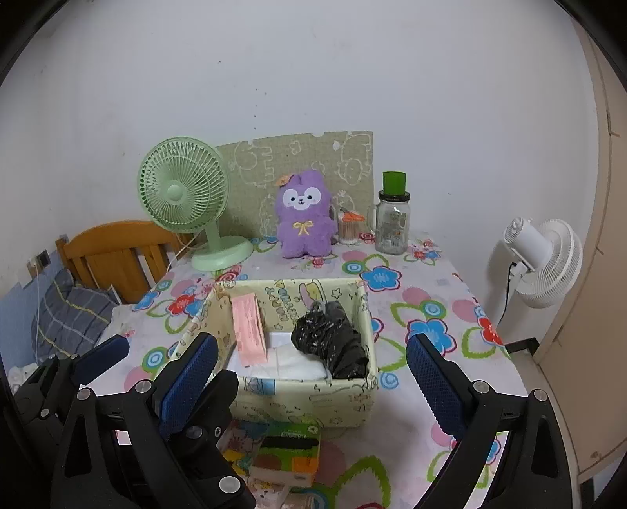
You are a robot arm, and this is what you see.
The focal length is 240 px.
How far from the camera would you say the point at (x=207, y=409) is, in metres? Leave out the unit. 0.085
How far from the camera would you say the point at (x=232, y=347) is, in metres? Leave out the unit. 0.330
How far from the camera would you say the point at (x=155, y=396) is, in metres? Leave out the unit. 0.063
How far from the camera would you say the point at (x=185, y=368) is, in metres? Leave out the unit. 0.080
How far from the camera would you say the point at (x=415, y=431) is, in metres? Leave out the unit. 0.203
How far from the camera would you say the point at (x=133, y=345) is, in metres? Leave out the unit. 0.338
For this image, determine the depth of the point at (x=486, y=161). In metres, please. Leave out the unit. 0.525
